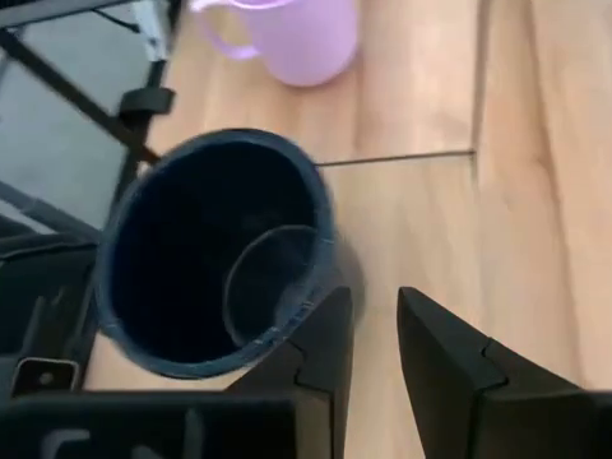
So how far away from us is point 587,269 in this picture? The camera is 231 mm from point 587,269.
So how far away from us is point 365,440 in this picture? The camera is 199 mm from point 365,440.
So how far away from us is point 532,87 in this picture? The camera is 285 mm from point 532,87.
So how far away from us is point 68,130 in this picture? The camera is 1743 mm from point 68,130.
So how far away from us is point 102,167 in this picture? The camera is 1596 mm from point 102,167.
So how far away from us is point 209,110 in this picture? The camera is 383 mm from point 209,110.
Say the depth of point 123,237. Around 187 mm.
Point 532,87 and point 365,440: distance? 261 mm or so.
